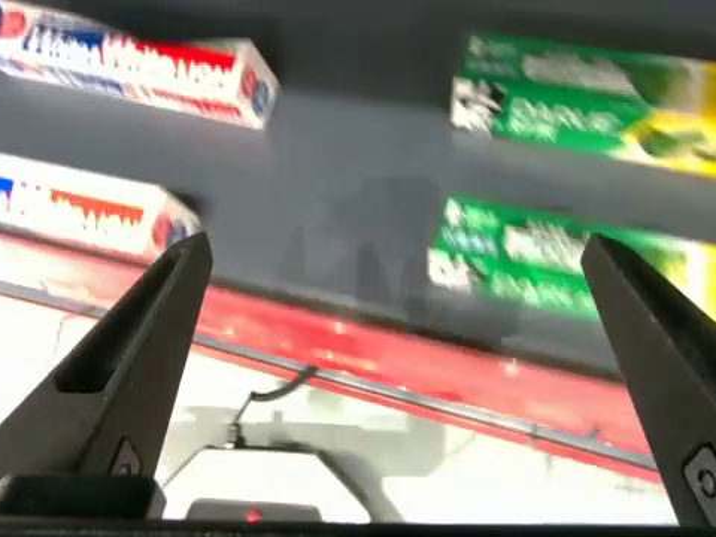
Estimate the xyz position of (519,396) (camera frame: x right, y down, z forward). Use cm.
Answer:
(9.0, 7.1, 27.0)

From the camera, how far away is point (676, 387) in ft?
0.27

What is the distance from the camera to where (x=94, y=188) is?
0.28m

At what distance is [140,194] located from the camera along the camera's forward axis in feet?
0.88

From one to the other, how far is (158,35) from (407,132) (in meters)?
0.20

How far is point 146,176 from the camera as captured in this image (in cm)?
32.3

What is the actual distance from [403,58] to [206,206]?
162 millimetres

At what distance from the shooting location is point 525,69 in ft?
0.84

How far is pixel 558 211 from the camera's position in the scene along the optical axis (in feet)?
0.91

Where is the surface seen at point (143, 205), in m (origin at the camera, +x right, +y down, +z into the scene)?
(-0.117, -0.035, 0.263)

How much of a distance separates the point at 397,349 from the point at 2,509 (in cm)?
23.4

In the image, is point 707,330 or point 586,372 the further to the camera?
point 586,372

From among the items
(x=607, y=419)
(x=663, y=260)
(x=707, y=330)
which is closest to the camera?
(x=707, y=330)

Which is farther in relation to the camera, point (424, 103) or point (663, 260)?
point (424, 103)

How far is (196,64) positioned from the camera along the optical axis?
276 millimetres

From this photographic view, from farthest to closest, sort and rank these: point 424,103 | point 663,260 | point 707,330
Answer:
point 424,103 → point 663,260 → point 707,330

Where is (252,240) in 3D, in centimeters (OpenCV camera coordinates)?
(-6.6, -1.7, 30.1)

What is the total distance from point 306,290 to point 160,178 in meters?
0.13

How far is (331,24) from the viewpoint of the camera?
0.34m

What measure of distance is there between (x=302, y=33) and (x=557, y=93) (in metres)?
0.18

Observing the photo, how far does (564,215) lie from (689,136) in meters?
0.07

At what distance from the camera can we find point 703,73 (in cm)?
24.2

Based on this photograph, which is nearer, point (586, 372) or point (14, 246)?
point (586, 372)
